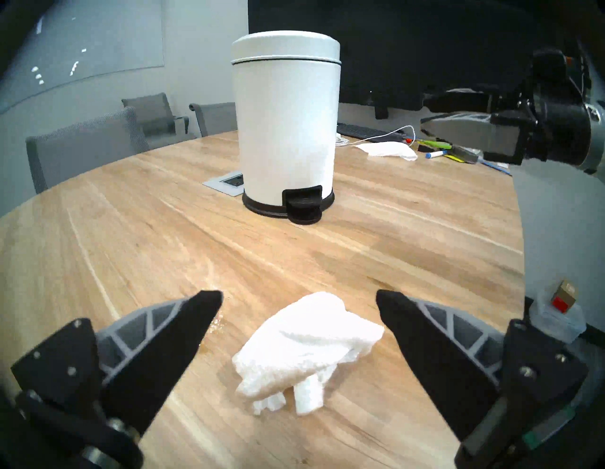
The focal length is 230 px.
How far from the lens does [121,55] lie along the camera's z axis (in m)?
1.653

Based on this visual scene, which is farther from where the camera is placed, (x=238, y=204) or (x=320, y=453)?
(x=238, y=204)

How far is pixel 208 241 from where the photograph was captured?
0.332m

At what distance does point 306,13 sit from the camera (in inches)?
37.48

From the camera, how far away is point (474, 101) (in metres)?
0.223

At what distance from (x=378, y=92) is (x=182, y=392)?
1172 mm

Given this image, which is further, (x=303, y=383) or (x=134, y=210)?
(x=134, y=210)

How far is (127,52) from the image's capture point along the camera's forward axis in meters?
1.679

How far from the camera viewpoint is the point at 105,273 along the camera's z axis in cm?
26.9

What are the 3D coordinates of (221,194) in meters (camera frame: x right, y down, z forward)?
(-0.166, -0.080, 0.472)

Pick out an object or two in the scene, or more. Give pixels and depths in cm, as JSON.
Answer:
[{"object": "crumpled tissue", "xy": [305, 350], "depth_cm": 15.4}]

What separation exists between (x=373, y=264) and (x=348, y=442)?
200 mm

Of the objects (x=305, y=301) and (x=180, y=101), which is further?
(x=180, y=101)

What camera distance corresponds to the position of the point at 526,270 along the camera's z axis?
3.129ft

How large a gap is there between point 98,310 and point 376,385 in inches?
11.67

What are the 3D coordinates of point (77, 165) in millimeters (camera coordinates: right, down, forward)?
(-801, -241, 675)

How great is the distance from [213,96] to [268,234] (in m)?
1.974

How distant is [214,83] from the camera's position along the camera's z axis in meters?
1.737
